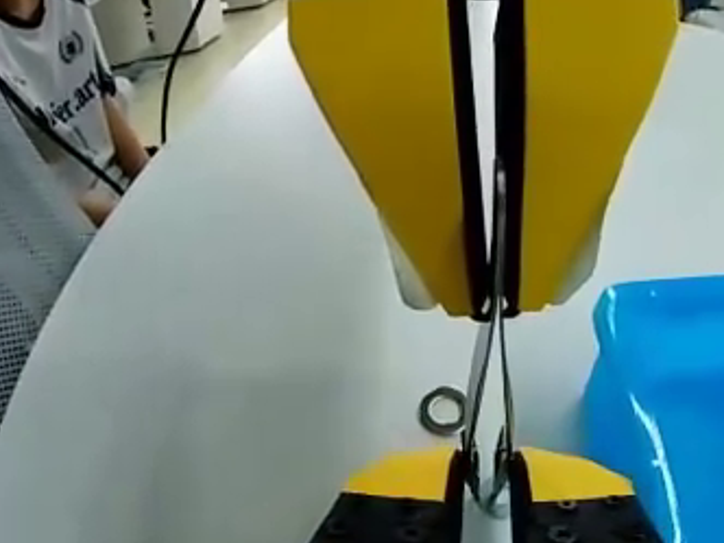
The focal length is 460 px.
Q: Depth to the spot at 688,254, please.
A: About 187 mm
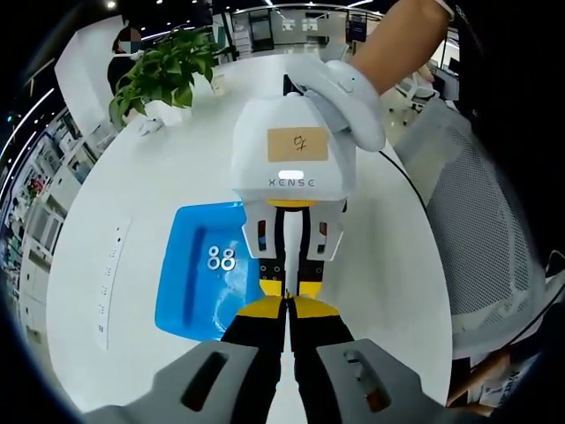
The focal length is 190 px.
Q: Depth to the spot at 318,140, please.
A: About 75 mm
